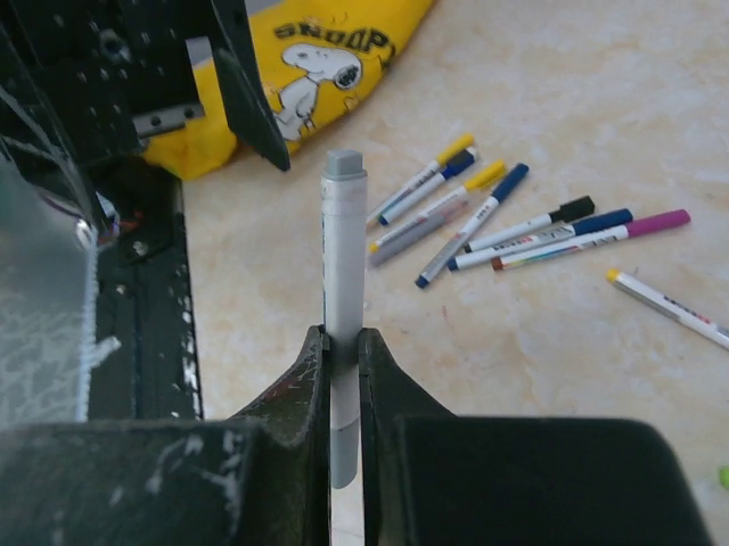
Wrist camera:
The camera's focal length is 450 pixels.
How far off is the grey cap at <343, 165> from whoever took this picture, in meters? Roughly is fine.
approx. 0.12 m

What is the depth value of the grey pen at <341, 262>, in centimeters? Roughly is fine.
approx. 13 cm

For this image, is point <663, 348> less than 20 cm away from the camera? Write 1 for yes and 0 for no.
0

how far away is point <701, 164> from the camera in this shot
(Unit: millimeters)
approx. 343 mm

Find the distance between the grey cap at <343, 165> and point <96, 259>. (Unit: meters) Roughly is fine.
approx. 0.51 m

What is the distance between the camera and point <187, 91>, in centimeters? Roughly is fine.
approx. 27 cm

